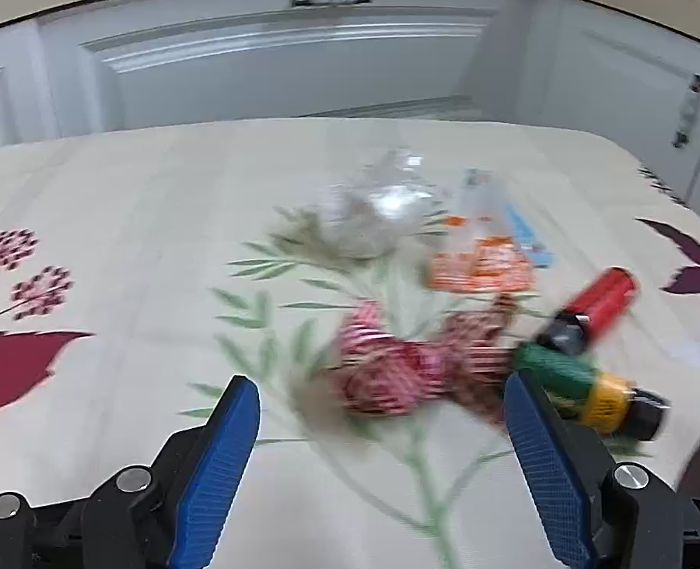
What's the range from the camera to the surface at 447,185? Roughly 32 centimetres.
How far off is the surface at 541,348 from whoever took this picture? 18 centimetres, roughly.
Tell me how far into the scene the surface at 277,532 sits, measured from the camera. Depth: 14 centimetres.
